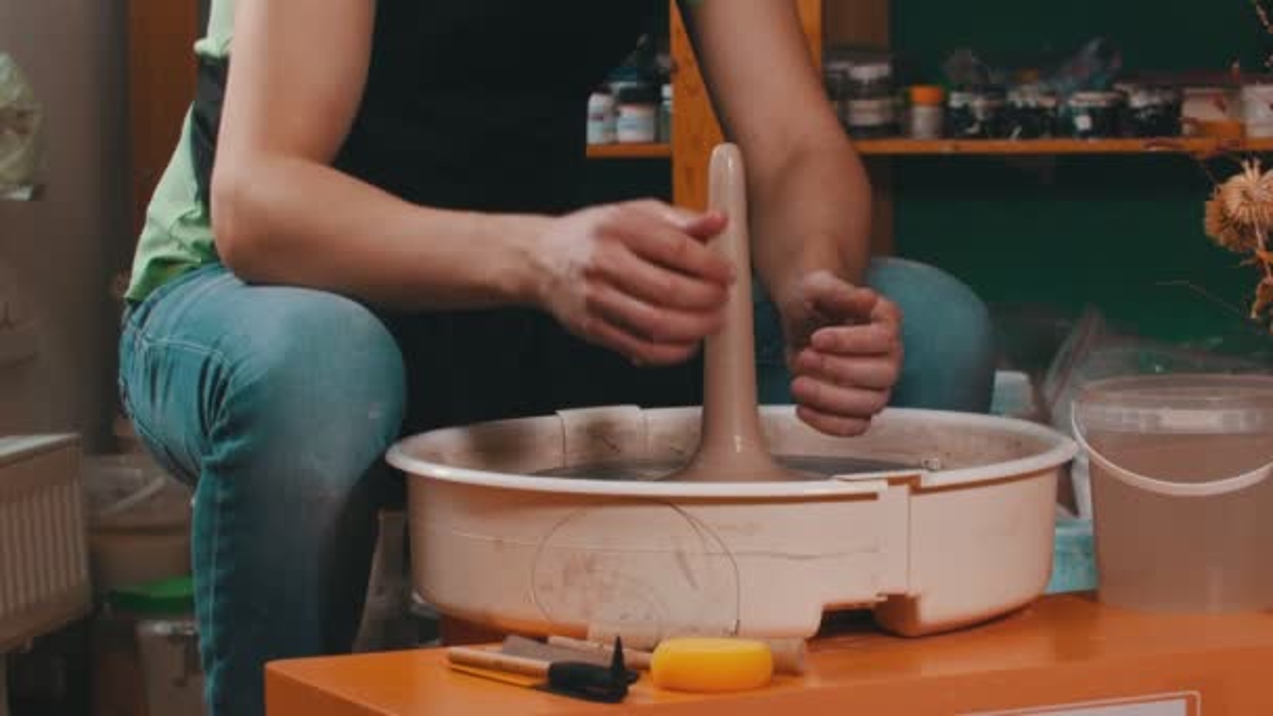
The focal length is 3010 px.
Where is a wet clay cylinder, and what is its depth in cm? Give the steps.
Pixel: (731, 354)
Endpoints: (731, 145), (731, 480)
Span in pixels = 480 − 145 = 335 px
True span ≈ 25.6 cm
Depth = focal length × true span ÷ span in pixels = 3010 × 25.6 ÷ 335 = 230.0 cm
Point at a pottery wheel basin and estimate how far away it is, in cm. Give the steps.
Pixel: (729, 539)
Endpoints: (415, 526), (1050, 520)
Span in pixels = √((1050 − 415)² + (526 − 520)²) = 635 px
True span ≈ 45.3 cm
Depth = focal length × true span ÷ span in pixels = 3010 × 45.3 ÷ 635 = 214.7 cm
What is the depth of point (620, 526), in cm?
211.2
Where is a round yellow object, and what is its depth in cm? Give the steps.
Pixel: (710, 664)
Endpoints: (650, 664), (771, 664)
Span in pixels = 771 − 650 = 121 px
True span ≈ 8.1 cm
Depth = focal length × true span ÷ span in pixels = 3010 × 8.1 ÷ 121 = 201.5 cm
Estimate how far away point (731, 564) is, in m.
2.105
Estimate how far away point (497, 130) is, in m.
2.712
